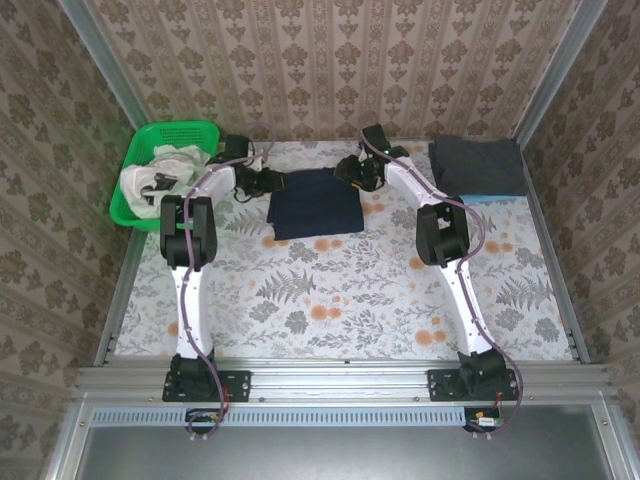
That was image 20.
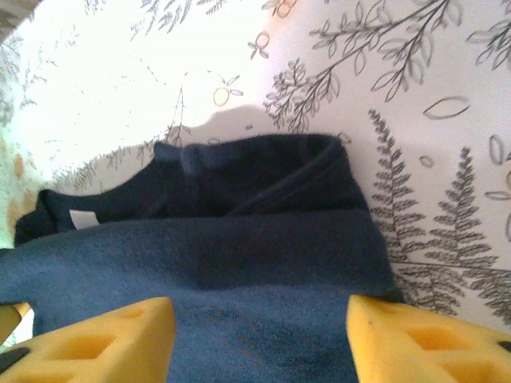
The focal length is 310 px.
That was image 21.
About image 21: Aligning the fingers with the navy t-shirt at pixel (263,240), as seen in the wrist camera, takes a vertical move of 0.7 cm up.
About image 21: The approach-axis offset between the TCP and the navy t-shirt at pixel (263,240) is 2.6 cm.
